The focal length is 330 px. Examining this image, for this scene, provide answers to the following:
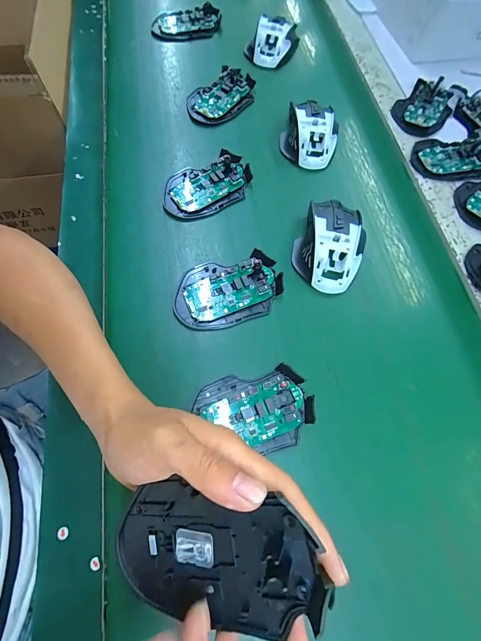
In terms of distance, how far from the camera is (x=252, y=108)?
447 mm

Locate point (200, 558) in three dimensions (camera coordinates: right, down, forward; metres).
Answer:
(-0.024, 0.126, 0.192)

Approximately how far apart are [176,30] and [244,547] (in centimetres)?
67.6

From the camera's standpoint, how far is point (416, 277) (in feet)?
1.274

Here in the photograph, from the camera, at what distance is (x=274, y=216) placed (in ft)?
1.304

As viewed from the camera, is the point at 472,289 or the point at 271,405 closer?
the point at 271,405

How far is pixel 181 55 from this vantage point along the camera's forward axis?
46.8 centimetres

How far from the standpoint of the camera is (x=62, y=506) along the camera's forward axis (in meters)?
0.287

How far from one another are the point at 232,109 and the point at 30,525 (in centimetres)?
56.8

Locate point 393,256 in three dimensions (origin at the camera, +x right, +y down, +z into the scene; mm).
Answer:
(176, -79, 390)

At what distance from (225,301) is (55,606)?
0.276m

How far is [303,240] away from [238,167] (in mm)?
127

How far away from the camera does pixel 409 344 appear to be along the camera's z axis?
37.9cm

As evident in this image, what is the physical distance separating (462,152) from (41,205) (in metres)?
0.669

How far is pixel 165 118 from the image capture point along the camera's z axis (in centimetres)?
42.3

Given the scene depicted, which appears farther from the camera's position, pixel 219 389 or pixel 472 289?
pixel 472 289

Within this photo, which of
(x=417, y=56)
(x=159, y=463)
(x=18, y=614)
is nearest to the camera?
(x=159, y=463)

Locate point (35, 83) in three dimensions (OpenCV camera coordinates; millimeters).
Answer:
(-236, -273, 323)

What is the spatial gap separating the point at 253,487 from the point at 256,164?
37.9 centimetres

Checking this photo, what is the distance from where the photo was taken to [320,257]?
0.352 metres

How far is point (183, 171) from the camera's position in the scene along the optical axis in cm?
38.8

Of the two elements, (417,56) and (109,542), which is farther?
(417,56)

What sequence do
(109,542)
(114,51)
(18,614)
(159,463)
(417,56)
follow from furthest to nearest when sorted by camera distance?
(417,56), (114,51), (18,614), (109,542), (159,463)
